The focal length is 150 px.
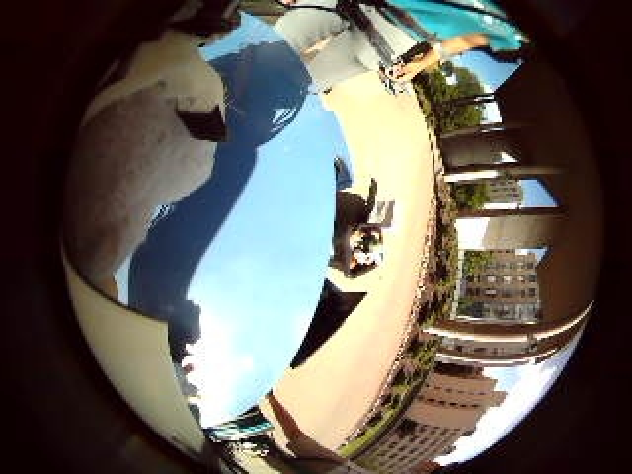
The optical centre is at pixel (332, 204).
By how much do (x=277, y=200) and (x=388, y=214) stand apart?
57.72 inches

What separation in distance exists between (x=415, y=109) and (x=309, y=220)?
23.990ft

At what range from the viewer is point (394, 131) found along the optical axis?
2.84 metres

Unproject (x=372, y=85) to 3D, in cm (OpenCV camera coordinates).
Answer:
(88.0, -278.7, 235.3)

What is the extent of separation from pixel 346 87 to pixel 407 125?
3011 millimetres

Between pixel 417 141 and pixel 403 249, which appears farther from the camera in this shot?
pixel 417 141

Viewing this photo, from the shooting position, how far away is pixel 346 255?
3.414 ft

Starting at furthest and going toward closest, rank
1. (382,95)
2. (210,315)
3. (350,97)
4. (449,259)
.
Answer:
(449,259), (382,95), (350,97), (210,315)

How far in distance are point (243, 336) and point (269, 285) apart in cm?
9.4

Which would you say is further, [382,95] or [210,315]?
[382,95]

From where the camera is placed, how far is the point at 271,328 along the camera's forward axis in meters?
0.20

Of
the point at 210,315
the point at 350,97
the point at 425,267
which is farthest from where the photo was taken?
the point at 425,267

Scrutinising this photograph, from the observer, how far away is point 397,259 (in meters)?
2.63

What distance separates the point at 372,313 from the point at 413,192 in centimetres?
294.6

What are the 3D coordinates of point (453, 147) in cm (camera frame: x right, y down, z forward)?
(538.2, -317.7, 487.2)

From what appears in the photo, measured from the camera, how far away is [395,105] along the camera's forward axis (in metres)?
3.17

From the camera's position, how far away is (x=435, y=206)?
17.242 feet

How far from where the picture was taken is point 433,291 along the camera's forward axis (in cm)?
445.9

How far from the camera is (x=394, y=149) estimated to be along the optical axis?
8.849 feet

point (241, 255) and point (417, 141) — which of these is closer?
point (241, 255)

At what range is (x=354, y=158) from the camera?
1711 millimetres

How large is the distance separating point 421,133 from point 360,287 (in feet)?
20.84

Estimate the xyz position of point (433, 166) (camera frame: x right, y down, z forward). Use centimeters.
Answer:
(470.0, -240.6, 568.6)
